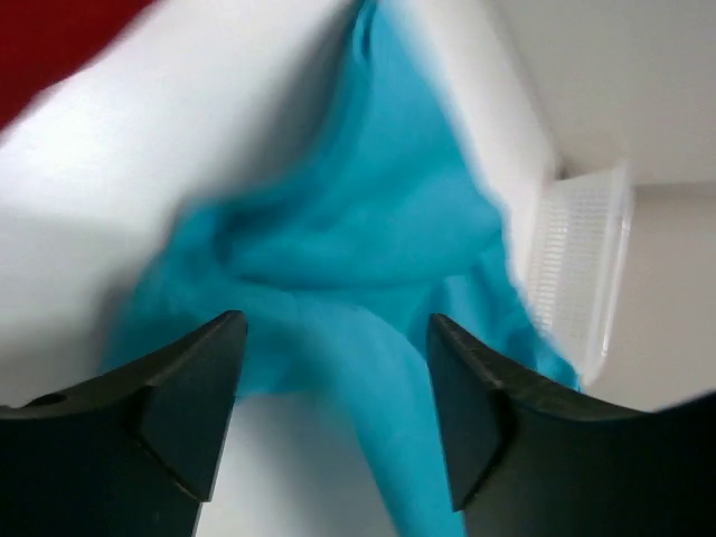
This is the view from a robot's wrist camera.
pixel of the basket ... (582, 280)
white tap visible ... False
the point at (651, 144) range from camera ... 0.661 m
